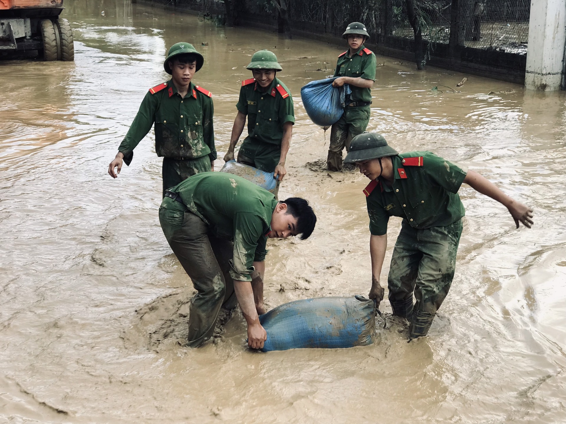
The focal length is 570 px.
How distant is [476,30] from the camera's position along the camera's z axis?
11.9m

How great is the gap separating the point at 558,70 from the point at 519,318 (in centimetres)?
766

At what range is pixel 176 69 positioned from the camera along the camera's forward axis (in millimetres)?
4121

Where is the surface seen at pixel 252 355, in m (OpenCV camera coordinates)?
(-0.17, 0.82, 3.27)

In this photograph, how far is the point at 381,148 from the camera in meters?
3.14

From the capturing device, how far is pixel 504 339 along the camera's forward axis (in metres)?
3.37

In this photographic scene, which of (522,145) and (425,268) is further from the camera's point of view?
(522,145)

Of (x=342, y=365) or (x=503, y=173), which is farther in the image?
(x=503, y=173)

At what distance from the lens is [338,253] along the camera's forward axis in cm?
455

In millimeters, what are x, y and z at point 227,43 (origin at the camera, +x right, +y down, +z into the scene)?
(-1591, -4797, 16344)

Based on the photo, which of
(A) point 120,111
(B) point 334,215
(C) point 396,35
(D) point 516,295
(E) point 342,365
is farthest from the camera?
(C) point 396,35

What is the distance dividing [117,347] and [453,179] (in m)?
2.14

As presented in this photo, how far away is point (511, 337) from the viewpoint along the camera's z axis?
11.1 ft

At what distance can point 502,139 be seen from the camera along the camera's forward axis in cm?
721

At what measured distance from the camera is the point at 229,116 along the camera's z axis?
8.72 meters

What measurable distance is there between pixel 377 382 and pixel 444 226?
0.96 meters

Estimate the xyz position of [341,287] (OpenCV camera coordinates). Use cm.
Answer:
(41, 53, 404)

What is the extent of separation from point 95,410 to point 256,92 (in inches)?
114

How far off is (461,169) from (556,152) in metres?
4.18

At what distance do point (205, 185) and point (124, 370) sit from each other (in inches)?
43.5

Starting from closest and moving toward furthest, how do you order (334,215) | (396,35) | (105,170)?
(334,215) < (105,170) < (396,35)

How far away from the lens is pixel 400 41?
1379 centimetres

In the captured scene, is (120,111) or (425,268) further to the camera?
(120,111)
